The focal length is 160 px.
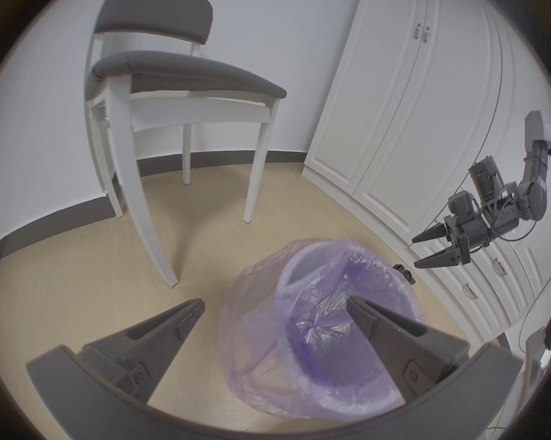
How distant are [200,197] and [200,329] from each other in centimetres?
49.6

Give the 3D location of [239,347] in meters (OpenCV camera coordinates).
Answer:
(-0.077, 0.277, 0.270)

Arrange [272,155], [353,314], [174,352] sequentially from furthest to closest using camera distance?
[272,155] → [353,314] → [174,352]

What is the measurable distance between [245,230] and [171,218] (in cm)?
27.2

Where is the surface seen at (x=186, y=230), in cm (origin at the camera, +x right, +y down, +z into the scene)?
(-29.3, 3.3, 46.8)

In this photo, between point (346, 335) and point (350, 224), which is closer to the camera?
point (346, 335)

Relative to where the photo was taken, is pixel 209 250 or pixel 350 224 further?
pixel 350 224

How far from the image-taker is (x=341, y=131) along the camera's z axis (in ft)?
2.430

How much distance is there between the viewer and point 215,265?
1.338 feet

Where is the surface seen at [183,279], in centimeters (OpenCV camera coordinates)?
(-23.8, 15.4, 34.9)

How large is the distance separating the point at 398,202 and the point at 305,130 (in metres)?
0.832

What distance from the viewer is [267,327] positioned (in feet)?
0.426

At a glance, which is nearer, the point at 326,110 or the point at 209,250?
the point at 209,250

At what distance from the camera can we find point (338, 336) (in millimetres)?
225

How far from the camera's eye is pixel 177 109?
0.506 ft

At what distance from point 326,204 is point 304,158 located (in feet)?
2.034

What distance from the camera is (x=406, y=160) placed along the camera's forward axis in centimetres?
54.2

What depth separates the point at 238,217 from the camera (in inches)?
22.91

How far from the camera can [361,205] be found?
78.0 centimetres

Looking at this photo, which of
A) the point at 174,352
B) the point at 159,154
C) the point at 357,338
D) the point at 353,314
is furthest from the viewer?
the point at 159,154

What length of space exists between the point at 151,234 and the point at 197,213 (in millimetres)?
339

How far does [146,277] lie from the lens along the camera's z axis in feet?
1.033

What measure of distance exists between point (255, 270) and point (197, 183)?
0.518 metres
